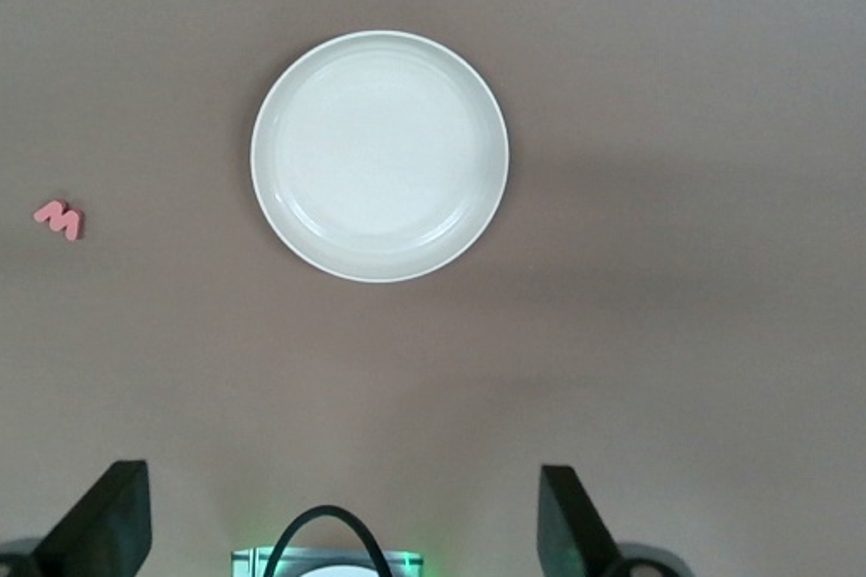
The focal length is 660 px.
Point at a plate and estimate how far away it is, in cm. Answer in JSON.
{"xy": [380, 137], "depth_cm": 52.3}
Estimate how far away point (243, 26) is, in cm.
49.0
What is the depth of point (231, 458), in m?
0.631
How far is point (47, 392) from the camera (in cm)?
59.5
